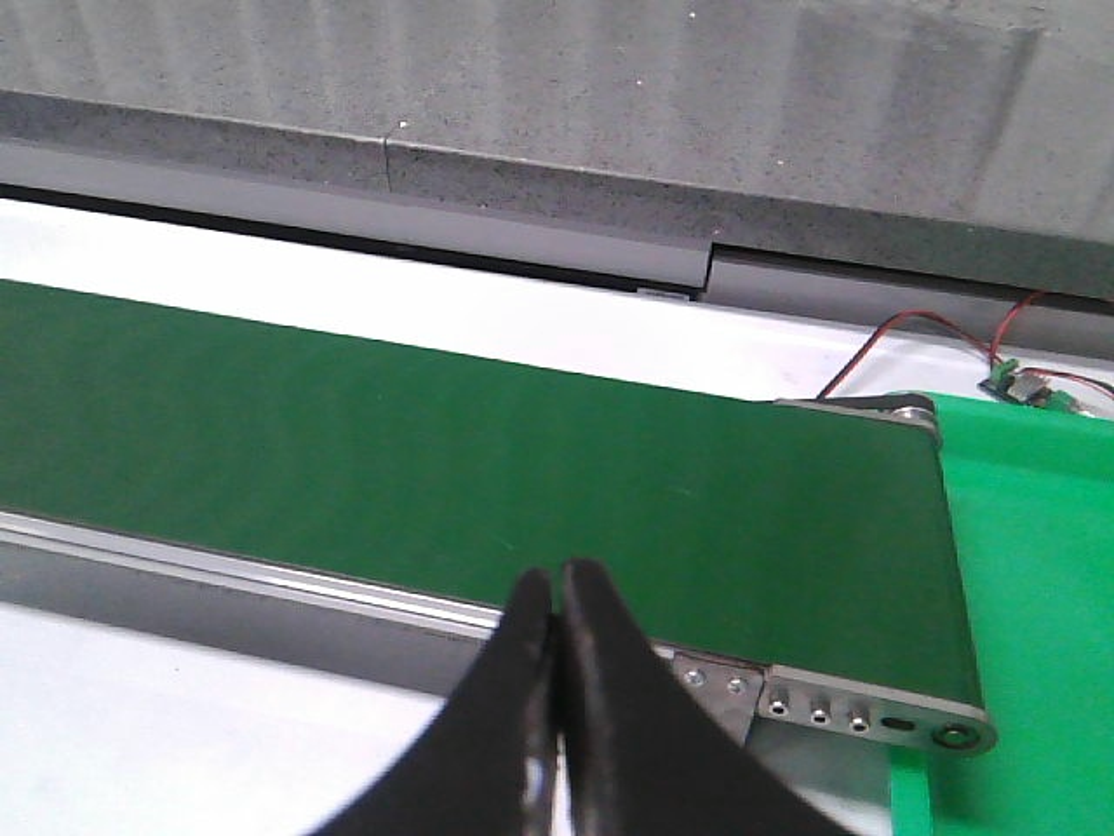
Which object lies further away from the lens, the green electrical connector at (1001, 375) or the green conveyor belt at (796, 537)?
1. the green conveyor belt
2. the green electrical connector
2

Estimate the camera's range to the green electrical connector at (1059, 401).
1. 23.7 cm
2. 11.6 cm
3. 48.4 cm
3

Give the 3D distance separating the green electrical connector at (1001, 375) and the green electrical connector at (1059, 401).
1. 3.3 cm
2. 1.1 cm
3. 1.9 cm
1

